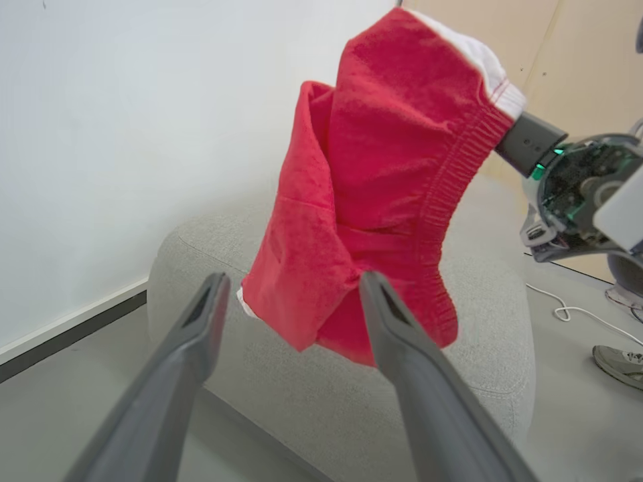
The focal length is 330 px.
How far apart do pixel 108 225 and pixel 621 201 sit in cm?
73.0

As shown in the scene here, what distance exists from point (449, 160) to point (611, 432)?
3.176ft

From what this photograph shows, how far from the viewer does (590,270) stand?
1487 millimetres

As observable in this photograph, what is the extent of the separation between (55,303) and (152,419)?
705mm

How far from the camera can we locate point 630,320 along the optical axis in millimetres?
1224

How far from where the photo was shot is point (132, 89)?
57.0 cm

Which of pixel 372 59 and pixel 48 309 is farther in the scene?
pixel 48 309

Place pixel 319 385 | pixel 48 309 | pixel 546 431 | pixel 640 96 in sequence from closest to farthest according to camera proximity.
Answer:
pixel 319 385 < pixel 48 309 < pixel 546 431 < pixel 640 96

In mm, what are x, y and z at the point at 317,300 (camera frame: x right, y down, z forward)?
(-2, 26, 144)

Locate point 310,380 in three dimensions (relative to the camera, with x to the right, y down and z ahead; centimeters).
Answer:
(-1.4, 17.2, 39.4)

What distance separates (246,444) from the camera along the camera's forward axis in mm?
544

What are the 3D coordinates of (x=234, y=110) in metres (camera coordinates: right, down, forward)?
(-0.223, -0.334, 0.825)

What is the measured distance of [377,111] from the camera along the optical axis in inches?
6.50

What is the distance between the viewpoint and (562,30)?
46.10 inches

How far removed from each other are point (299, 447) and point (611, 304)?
141.8cm

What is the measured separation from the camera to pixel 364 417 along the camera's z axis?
1.225 feet

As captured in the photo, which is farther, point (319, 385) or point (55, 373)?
point (55, 373)

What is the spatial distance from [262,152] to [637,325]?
142.5 cm

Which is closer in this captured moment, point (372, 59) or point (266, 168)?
point (372, 59)

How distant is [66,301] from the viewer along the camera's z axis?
23.11 inches

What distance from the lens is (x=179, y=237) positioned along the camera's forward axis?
48.9 cm

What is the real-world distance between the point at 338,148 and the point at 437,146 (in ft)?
0.15

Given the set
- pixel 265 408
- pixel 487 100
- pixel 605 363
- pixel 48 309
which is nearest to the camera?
pixel 487 100
